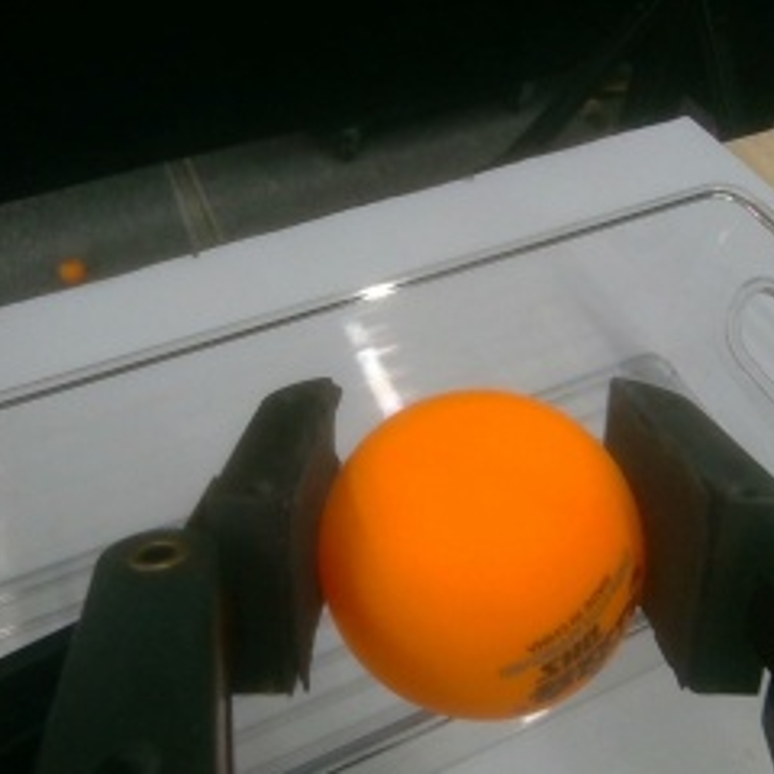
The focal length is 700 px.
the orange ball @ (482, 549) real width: 38 mm
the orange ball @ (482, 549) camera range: 76 mm
